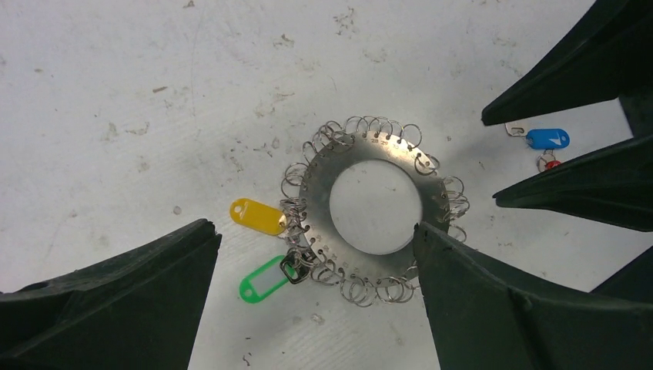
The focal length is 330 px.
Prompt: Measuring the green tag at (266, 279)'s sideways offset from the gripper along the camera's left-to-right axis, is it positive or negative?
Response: negative

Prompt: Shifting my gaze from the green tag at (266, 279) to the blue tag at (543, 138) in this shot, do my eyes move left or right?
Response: right

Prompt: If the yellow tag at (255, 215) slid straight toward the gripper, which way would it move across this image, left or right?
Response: right

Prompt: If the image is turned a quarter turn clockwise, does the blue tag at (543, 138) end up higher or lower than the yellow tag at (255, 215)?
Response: lower

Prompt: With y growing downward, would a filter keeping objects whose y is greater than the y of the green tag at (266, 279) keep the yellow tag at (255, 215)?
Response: no

